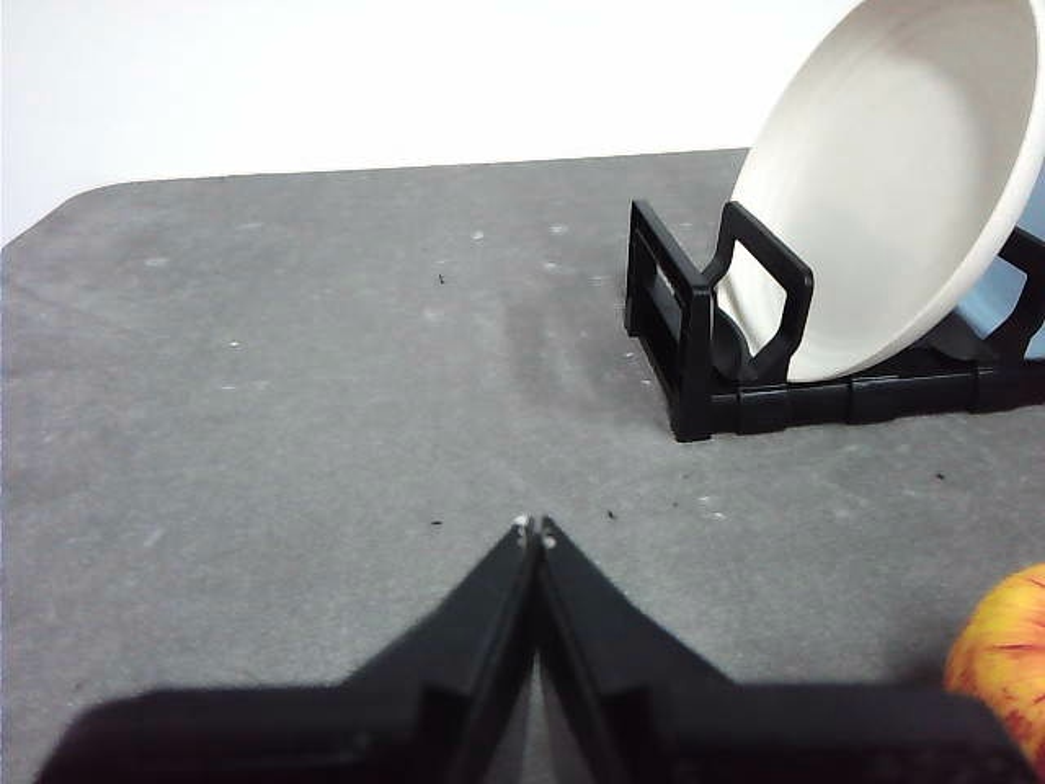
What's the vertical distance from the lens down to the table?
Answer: 212 millimeters
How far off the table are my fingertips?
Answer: 118 millimeters
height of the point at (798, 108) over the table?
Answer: 116 millimeters
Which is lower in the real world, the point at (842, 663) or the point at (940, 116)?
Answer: the point at (842, 663)
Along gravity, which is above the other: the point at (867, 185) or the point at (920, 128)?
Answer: the point at (920, 128)
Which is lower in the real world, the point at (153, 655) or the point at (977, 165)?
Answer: the point at (153, 655)
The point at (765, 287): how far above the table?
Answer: 31 millimeters
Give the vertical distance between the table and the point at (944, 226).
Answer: 95 millimeters
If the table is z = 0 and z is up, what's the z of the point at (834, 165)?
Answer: 94 millimeters
